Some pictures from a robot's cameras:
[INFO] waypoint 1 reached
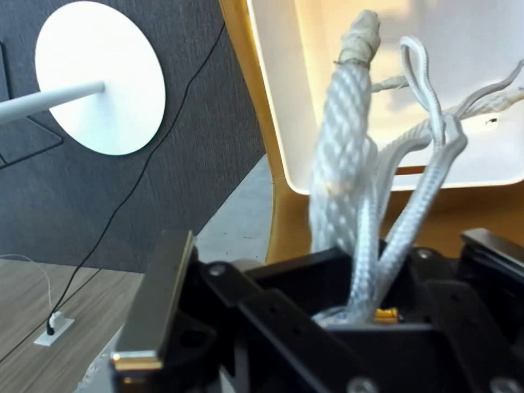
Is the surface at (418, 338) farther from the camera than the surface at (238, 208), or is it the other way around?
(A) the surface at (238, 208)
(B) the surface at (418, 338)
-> A
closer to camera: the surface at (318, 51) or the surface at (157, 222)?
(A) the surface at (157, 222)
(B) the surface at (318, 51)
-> B
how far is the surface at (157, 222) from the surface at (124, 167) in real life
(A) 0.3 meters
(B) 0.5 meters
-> A
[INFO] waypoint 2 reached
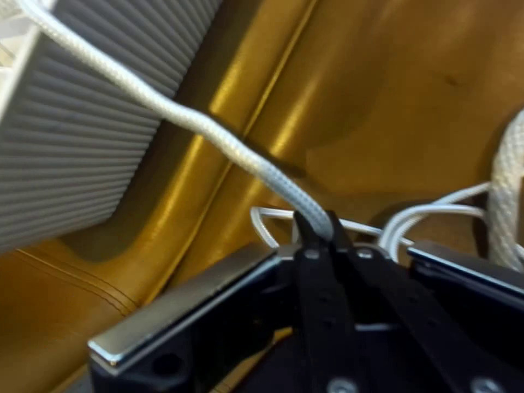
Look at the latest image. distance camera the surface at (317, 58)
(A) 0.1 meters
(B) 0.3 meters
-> B
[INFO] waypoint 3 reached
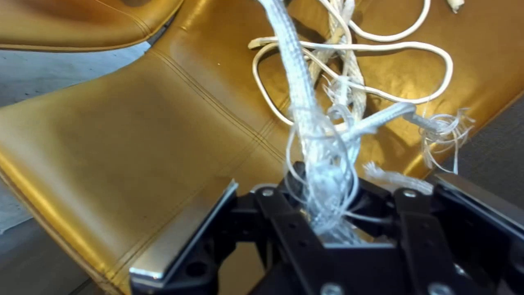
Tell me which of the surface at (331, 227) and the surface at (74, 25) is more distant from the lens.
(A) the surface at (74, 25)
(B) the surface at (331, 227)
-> A
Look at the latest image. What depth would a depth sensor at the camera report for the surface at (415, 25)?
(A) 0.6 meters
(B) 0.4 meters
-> B
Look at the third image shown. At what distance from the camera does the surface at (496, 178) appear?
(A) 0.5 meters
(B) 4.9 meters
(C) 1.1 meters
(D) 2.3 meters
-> C
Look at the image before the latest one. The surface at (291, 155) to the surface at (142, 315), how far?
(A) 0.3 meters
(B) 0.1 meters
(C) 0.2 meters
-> C
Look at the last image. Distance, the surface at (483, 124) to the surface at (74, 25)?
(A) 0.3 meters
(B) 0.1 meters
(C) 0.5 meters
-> C
